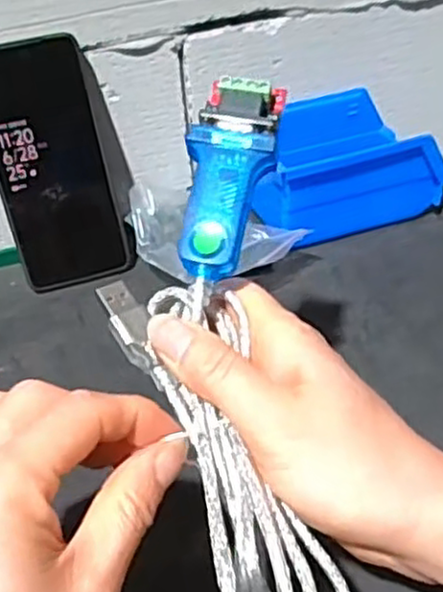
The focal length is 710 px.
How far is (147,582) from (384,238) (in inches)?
13.80

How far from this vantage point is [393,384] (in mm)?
424

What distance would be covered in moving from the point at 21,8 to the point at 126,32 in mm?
71

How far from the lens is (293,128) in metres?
0.609

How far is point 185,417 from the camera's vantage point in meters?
0.255

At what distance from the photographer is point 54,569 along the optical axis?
19.1 centimetres

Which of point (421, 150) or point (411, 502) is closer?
point (411, 502)

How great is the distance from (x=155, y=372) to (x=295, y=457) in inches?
2.50

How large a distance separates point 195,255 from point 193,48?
0.316 metres

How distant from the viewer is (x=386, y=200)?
0.547 m

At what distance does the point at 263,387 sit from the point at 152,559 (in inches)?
4.16

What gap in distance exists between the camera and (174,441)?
23.5cm

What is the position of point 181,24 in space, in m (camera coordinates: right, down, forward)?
(-0.028, -0.187, 0.529)

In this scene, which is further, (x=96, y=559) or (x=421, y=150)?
(x=421, y=150)

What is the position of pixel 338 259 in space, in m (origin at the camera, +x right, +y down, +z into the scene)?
(0.087, -0.024, 0.533)

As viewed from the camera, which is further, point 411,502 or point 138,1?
point 138,1

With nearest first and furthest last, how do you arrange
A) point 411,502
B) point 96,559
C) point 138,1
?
1. point 96,559
2. point 411,502
3. point 138,1

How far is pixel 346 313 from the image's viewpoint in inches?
18.87

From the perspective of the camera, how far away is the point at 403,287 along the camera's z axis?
49.9cm

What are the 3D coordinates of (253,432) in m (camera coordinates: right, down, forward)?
(0.011, 0.047, 0.237)

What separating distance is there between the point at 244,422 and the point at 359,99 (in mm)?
430

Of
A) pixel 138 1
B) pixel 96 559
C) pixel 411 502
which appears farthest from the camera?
pixel 138 1

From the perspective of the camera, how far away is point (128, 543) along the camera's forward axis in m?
0.211
